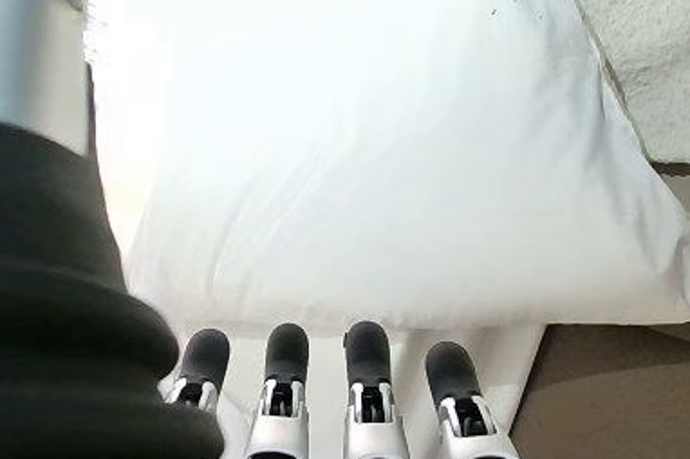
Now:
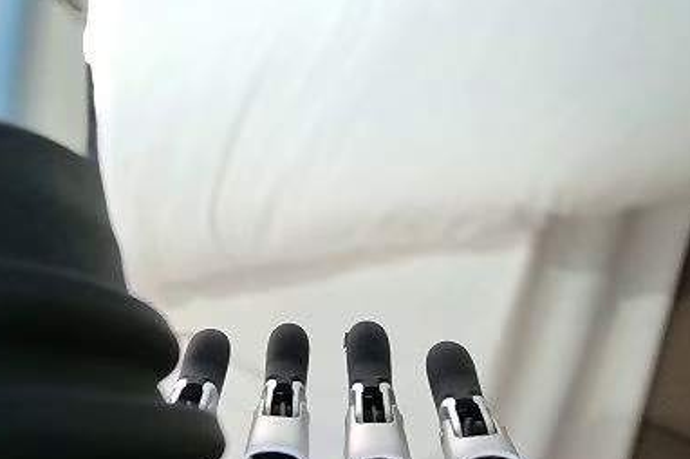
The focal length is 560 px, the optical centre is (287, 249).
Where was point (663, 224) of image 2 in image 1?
[518, 334]
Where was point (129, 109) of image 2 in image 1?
[165, 184]
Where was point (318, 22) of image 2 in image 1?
[292, 149]
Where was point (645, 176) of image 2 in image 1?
[473, 305]
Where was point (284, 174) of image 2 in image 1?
[257, 259]
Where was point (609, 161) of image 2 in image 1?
[448, 292]
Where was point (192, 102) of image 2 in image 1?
[207, 189]
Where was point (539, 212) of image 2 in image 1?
[411, 318]
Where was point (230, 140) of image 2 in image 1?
[227, 225]
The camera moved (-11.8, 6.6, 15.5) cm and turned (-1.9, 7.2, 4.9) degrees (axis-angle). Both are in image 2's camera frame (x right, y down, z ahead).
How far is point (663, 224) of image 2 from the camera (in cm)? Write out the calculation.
Same point in image 1: (518, 334)
Lens distortion: too large to triangulate
Depth by eye: about 42.2 cm
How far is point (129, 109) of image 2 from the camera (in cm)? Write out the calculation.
Same point in image 1: (165, 184)
Lens distortion: small
Corrected for the turn = (165, 184) rotated by (1.9, -7.2, -4.9) degrees = (82, 177)
Parallax in y = 177 - 109 = 68 px
Pixels from centre = 177 - 249 = -72 px
Depth = (focal length * move down - pixels from centre * move ahead) / parallax = (560 * 6.6 - (-72) * 15.5) / 68 = (3696 - (-1116)) / 68 = 4812 / 68 = 70.8 cm
